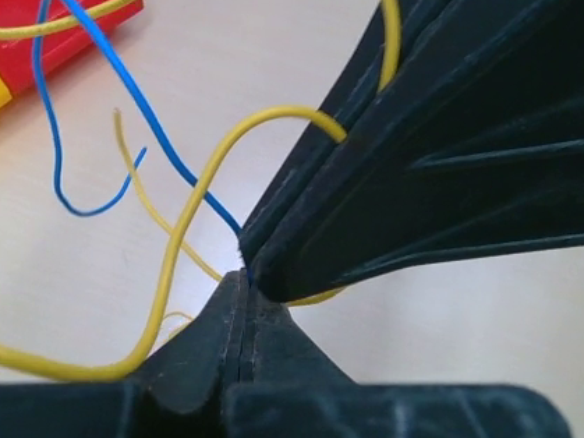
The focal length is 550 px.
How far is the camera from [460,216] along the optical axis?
4.24 inches

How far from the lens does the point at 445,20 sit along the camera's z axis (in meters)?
0.09

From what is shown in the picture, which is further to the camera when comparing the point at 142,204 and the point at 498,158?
the point at 142,204

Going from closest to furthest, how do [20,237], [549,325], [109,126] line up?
[20,237] < [549,325] < [109,126]

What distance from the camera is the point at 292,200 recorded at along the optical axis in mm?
105

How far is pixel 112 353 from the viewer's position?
0.31m

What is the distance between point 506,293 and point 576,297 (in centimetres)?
4.9

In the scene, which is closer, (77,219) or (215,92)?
(77,219)

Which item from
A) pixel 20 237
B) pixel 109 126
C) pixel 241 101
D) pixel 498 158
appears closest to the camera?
pixel 498 158

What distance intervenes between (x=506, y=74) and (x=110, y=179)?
1.024ft

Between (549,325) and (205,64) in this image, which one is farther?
(205,64)

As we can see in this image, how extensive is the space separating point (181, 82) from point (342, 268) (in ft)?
1.08

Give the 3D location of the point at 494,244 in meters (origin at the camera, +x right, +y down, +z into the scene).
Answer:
(0.040, 0.005, 0.108)

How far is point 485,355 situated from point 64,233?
272mm

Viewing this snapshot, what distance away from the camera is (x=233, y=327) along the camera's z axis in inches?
4.01

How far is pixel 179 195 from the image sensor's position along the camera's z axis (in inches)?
14.19

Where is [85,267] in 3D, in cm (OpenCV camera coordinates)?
(-12.6, 2.9, 32.8)

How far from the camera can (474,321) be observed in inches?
13.71

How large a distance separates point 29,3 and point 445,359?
15.74 inches

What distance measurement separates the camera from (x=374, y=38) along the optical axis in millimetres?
99

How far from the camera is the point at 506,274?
0.37 m

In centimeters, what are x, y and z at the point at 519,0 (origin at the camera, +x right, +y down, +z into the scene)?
(3.3, -3.2, 8.1)

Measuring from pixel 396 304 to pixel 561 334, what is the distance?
108mm
